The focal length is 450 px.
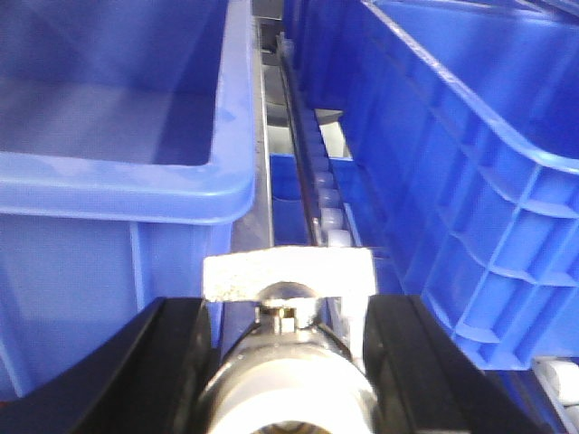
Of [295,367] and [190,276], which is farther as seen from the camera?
[190,276]

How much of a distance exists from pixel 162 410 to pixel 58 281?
143mm

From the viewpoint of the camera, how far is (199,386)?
0.09 meters

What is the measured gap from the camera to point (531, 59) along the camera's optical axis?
23.27 inches

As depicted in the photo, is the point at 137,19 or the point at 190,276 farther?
the point at 137,19

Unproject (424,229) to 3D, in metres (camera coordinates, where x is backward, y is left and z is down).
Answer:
(-0.338, -0.114, 0.027)

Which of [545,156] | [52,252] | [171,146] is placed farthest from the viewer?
[171,146]

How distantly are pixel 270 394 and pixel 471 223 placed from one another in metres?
0.24

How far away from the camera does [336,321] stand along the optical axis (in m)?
0.33

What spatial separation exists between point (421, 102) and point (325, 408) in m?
0.32

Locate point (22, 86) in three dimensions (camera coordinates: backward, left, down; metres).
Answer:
(-0.542, 0.313, -0.133)

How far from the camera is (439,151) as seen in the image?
0.32 m

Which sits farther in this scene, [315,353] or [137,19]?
[137,19]

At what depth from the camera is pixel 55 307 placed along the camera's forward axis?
0.667 ft

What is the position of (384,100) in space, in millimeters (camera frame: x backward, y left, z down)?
(-441, -108, -95)

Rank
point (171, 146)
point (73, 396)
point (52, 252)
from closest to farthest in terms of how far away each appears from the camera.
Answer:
1. point (73, 396)
2. point (52, 252)
3. point (171, 146)

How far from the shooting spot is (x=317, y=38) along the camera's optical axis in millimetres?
594

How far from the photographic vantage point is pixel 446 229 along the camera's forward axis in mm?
307

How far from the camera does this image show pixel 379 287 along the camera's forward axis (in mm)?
378

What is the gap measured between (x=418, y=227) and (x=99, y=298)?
9.78 inches

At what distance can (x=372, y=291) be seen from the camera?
0.11m

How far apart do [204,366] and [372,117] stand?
420 millimetres

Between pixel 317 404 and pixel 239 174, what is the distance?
0.350 feet
